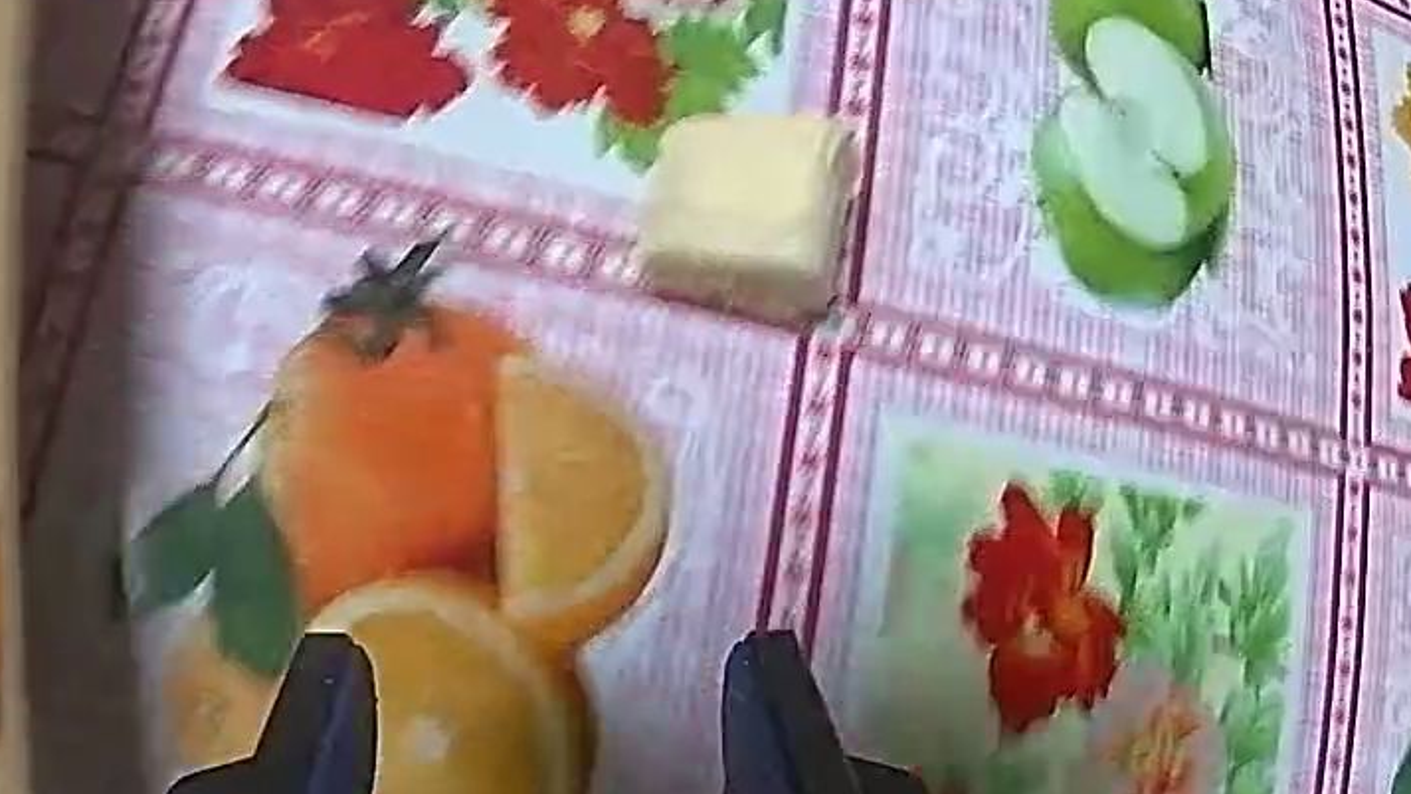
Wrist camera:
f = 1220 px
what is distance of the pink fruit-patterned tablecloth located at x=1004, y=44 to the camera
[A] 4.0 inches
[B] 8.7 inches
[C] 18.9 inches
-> B
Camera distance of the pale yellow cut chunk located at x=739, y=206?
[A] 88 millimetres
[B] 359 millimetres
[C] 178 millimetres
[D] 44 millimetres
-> C
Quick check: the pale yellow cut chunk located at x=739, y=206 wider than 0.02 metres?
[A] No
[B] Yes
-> B
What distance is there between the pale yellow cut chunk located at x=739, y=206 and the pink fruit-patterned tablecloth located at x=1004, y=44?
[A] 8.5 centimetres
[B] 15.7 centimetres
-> A
